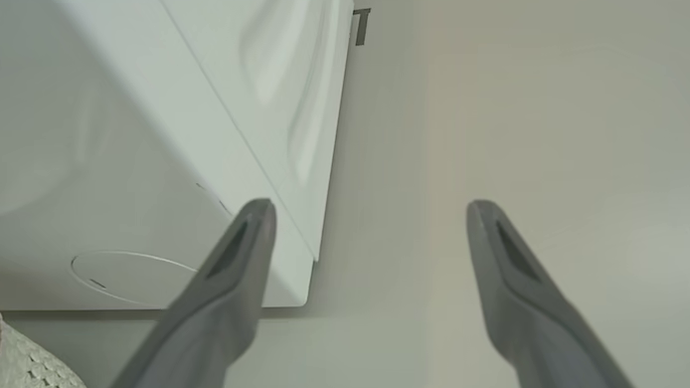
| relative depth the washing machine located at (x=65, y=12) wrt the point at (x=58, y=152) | -70 mm |
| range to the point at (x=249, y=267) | 92 mm |
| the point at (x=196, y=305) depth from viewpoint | 82 mm |
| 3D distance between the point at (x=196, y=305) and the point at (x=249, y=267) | 13 mm |
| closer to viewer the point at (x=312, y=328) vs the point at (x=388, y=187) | the point at (x=312, y=328) |
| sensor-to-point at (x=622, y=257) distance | 412 mm |
